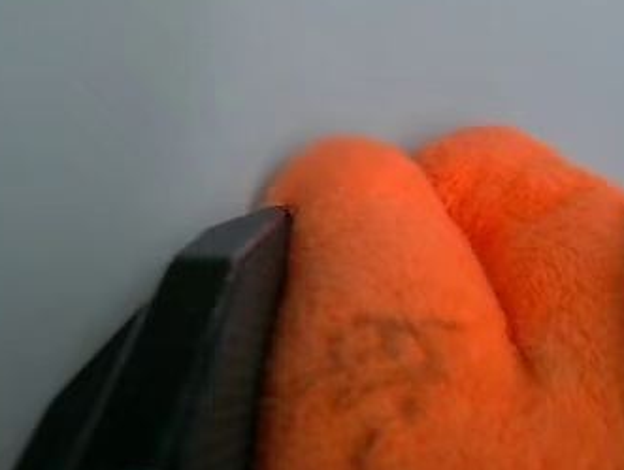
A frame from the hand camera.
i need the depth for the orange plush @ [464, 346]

78 mm.

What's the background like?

A plain, pale grey surface

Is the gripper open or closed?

I can't tell, as only one side of the gripper is clearly visible.

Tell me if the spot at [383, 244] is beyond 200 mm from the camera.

No.

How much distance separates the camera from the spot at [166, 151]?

113 mm.

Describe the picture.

A black gripper finger is up against a fuzzy orange plush object with faint dark markings, in front of a plain grey background.

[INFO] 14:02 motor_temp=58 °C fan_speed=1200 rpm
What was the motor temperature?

58 °C

